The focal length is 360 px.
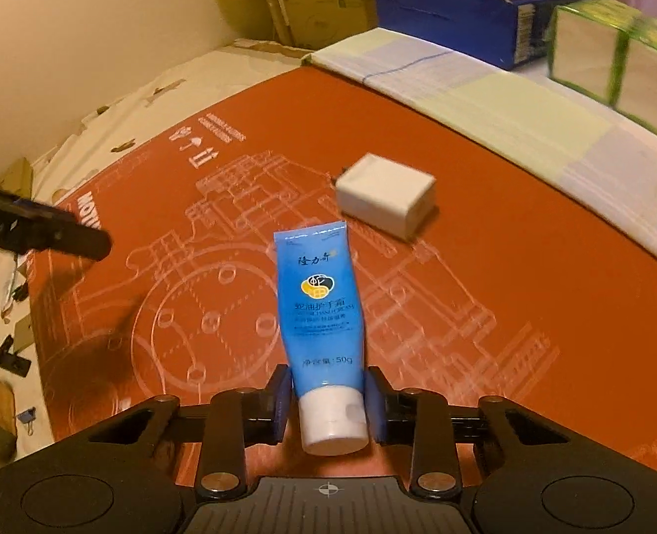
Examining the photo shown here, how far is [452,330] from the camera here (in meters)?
0.180

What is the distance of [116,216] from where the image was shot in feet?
0.943

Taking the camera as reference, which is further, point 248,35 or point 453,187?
point 248,35

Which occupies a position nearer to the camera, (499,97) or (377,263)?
(377,263)

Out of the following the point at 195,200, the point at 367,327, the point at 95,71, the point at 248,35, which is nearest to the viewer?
the point at 367,327

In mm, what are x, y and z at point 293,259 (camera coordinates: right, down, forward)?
(-18, -4, 195)

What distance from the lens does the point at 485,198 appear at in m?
0.235

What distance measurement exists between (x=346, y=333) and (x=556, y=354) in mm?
112

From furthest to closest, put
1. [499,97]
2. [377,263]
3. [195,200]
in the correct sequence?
[499,97] > [195,200] > [377,263]

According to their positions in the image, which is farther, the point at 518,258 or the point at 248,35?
the point at 248,35

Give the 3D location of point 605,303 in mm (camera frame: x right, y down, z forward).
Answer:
(162, 19, 171)

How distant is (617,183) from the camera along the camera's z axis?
22.3 cm

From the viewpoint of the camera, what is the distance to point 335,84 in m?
0.372

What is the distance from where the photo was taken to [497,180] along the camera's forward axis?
0.803 ft

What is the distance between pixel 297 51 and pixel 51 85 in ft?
3.315

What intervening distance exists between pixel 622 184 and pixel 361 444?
0.277 metres

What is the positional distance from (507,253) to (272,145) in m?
0.212

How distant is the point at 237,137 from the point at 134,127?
3.272 feet

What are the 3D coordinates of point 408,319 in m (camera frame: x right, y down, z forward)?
(0.041, 0.027, 0.188)

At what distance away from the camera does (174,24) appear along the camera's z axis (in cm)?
123.9

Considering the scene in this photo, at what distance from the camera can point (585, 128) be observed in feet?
0.884

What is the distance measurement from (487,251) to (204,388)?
178mm

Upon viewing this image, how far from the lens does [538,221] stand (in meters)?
0.216
